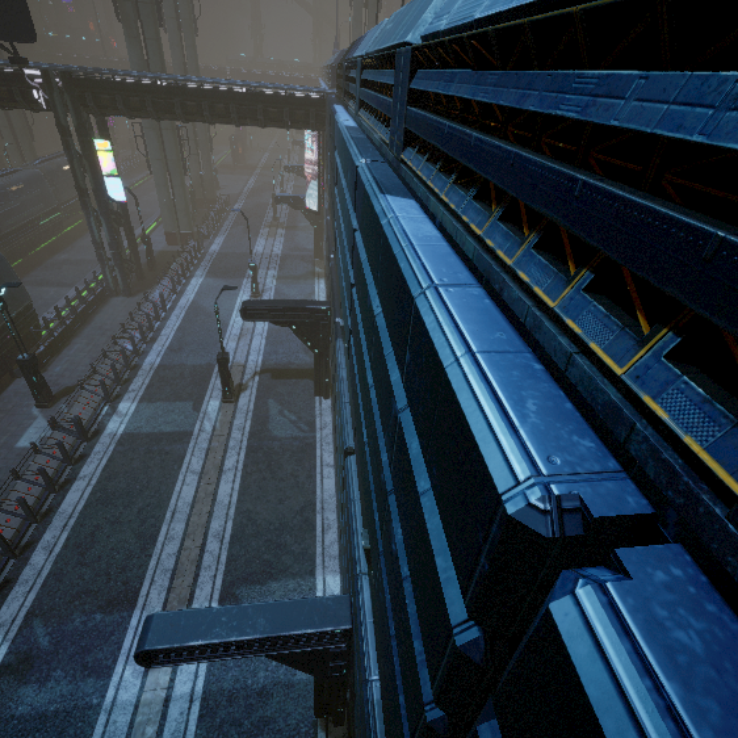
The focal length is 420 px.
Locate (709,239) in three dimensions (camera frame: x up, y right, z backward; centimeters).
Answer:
(35, 92, -109)

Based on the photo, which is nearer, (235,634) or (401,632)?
(401,632)

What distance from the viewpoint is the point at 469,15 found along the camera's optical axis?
3.05 meters

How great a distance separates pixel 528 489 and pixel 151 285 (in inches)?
1251

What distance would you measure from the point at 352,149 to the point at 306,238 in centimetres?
3283

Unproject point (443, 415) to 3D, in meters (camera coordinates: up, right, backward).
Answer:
(-0.22, 0.36, -2.04)

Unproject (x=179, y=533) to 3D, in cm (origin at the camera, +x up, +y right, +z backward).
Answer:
(-537, -619, -1420)

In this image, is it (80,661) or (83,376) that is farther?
(83,376)

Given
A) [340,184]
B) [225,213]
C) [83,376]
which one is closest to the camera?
[340,184]

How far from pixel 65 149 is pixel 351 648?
26577 mm

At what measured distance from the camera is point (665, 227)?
1233 millimetres

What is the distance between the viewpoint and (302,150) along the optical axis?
7873 centimetres

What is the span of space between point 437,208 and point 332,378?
12706mm

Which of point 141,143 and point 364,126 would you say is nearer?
point 364,126

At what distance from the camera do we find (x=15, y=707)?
10433 mm

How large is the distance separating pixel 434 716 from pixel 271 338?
900 inches

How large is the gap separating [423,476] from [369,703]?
16.6 ft

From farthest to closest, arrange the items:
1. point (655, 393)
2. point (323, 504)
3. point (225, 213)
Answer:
point (225, 213), point (323, 504), point (655, 393)

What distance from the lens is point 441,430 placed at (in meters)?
2.06

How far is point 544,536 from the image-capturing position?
1.30 m

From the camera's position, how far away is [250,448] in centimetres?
1734

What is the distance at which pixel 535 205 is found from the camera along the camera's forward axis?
77.8 inches

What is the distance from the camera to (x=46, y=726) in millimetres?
10170
